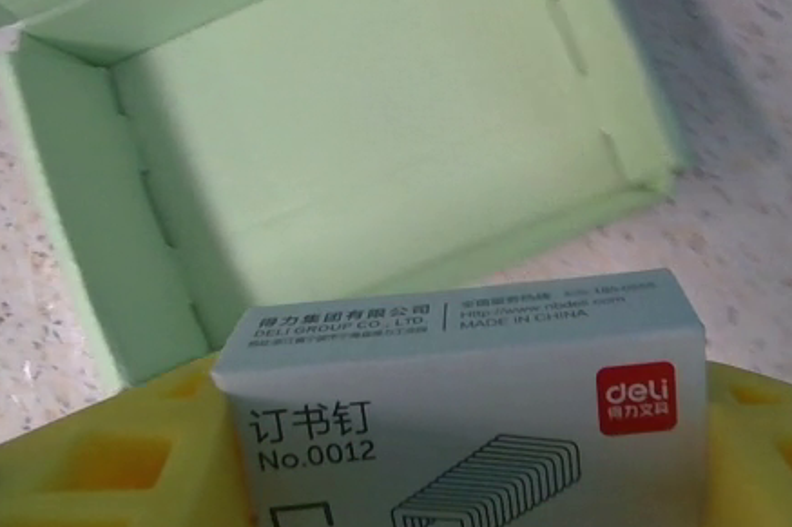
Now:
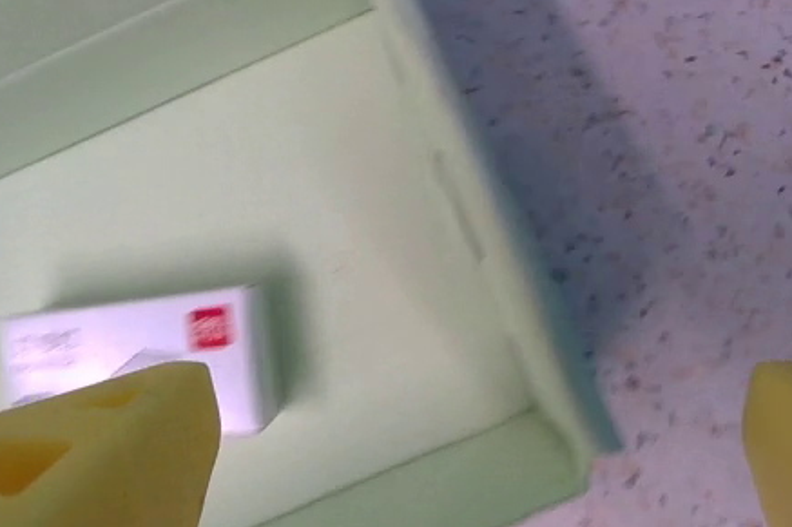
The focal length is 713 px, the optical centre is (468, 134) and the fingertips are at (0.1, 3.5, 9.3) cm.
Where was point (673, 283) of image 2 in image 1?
[732, 96]
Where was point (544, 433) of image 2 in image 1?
[630, 191]
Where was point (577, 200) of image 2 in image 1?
[659, 36]
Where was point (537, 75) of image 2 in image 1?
out of view
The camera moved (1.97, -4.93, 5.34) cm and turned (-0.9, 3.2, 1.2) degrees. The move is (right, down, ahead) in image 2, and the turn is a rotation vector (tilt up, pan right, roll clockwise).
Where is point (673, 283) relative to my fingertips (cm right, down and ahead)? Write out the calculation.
In image 1: (732, 96)
Lens distortion: small
Without the rotation = (732, 96) rotated by (0.9, -3.2, -1.2) degrees = (687, 81)
Shift in y = 81 - 283 = -202 px
Pixels from centre = 81 - 134 = -53 px
Depth = (focal length * move down - pixels from centre * move ahead) / shift = (713 * (-4.93) - (-53) * 5.34) / (-202) = (-3515.09 - (-283.02)) / (-202) = -3232.07 / (-202) = 16.0 cm
Right of the camera = (x - centre x) * depth / focal length = (673 - 468) * 16.0 / 713 = 4.6 cm
Down from the camera = (y - centre y) * depth / focal length = (283 - 134) * 16.0 / 713 = 3.3 cm
From the fingertips = (right, down, depth) - fingertips = (4.6, 3.3, 16.0) - (0.1, 3.5, 9.3) = (4.5, -0.2, 6.7) cm
Is that point where the fingertips would close? no
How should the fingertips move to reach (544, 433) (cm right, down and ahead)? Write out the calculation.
In image 1: (630, 191)
Lens distortion: small
Without the rotation = (630, 191) rotated by (0.9, -3.2, -1.2) degrees = (589, 176)
Shift in y = 176 - 433 = -257 px
Pixels from centre = 176 - 134 = 42 px
Depth = (focal length * move down - pixels from centre * move ahead) / shift = (713 * (-4.93) - 42 * 5.34) / (-257) = (-3515.09 - 224.28) / (-257) = -3739.37 / (-257) = 14.6 cm
Right of the camera = (x - centre x) * depth / focal length = (544 - 468) * 14.6 / 713 = 1.6 cm
Down from the camera = (y - centre y) * depth / focal length = (433 - 134) * 14.6 / 713 = 6.1 cm
From the fingertips = (right, down, depth) - fingertips = (1.6, 6.1, 14.6) - (0.1, 3.5, 9.3) = (1.5, 2.6, 5.3) cm
Is that point where the fingertips would close? no
